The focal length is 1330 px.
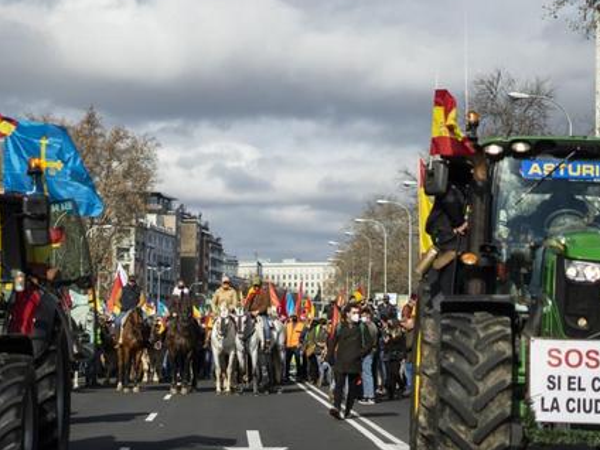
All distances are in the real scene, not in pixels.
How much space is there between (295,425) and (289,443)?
3542mm

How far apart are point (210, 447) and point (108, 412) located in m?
7.85

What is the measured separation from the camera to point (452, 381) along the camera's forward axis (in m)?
10.9

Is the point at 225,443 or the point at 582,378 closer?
the point at 582,378

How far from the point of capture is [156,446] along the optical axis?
1683 cm

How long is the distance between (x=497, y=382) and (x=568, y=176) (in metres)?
2.51

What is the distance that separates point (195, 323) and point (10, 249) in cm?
1893

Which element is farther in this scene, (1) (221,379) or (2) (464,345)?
(1) (221,379)

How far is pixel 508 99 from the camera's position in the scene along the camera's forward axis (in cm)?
5962

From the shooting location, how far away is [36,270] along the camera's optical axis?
1371cm

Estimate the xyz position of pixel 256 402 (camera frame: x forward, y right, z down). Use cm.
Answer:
(2782, -90, 372)

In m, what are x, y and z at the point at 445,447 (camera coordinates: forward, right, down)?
(10.90, 1.19, 1.82)

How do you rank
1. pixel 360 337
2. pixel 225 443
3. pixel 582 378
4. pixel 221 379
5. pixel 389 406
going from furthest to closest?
pixel 221 379 → pixel 389 406 → pixel 360 337 → pixel 225 443 → pixel 582 378

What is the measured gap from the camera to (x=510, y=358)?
10832 mm

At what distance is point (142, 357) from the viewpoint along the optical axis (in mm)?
35346

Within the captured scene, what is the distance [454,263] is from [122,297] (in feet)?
73.5

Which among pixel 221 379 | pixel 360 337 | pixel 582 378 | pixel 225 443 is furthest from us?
pixel 221 379

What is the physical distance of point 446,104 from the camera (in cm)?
1432

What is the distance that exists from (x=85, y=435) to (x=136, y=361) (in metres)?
13.9

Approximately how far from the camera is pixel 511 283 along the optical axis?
12.5 m

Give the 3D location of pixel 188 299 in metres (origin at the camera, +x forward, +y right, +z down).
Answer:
(32.65, -2.73, 1.83)

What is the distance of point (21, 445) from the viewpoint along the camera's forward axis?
10.7 meters

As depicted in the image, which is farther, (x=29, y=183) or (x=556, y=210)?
(x=29, y=183)
